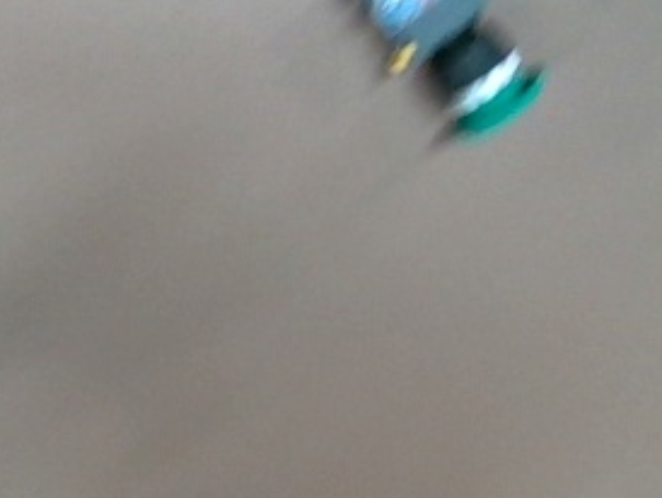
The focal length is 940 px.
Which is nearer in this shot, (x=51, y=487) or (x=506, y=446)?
(x=51, y=487)

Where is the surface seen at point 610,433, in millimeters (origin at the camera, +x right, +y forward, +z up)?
(128, 454, -87)

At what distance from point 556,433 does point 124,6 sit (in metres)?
0.272

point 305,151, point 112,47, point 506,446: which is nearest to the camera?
point 112,47

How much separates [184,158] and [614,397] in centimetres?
22.6

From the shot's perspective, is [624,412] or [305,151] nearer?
[305,151]

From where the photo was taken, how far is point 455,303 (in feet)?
1.380

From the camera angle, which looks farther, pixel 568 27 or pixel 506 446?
pixel 506 446

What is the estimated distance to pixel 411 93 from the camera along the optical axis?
1.275 ft

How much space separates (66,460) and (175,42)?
194 mm

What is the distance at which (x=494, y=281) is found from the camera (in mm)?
421

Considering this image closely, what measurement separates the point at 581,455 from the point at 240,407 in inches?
6.43

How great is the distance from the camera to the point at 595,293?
0.430 metres

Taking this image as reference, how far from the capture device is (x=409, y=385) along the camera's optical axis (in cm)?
43.0

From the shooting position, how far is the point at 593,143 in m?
0.408

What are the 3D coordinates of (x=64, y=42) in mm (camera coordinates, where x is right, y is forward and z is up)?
(-104, 359, 81)

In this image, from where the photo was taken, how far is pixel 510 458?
1.478 feet

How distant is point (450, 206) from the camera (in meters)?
0.407

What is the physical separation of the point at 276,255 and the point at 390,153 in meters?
0.063

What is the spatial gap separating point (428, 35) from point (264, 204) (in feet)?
0.307

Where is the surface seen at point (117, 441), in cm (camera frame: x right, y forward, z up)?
(-9.8, 41.5, -8.8)

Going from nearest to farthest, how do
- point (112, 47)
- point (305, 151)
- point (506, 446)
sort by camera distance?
point (112, 47) → point (305, 151) → point (506, 446)

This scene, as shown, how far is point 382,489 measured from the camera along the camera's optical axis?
0.445m
